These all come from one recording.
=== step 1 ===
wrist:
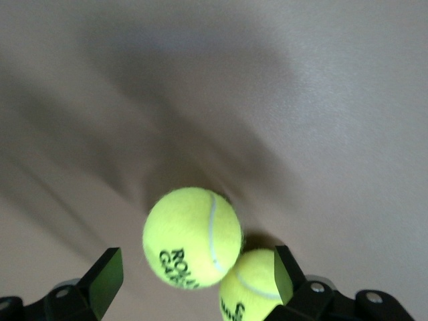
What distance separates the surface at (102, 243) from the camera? 8.9 inches
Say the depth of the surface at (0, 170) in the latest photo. 8.3 inches
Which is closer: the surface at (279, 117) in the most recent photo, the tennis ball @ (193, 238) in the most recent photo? the tennis ball @ (193, 238) in the most recent photo
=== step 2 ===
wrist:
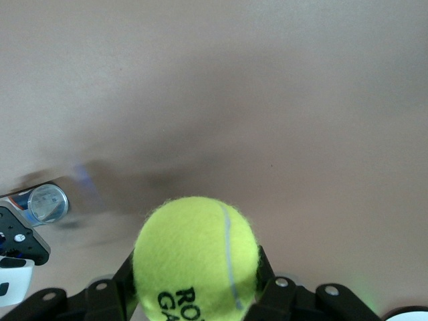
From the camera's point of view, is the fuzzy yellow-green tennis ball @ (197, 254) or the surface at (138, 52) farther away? the surface at (138, 52)
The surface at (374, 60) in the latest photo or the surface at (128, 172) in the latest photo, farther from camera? the surface at (128, 172) in the latest photo
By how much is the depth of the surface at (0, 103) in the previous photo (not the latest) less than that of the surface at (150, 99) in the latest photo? 7.7 inches
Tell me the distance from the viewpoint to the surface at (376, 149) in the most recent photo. 14.7 inches
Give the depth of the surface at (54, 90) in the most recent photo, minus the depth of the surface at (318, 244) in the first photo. 7.8 inches
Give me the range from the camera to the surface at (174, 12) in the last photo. 13.0 inches
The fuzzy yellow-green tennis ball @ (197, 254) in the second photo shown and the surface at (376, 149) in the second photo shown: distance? 14.3 inches
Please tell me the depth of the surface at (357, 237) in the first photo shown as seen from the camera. 7.8 inches
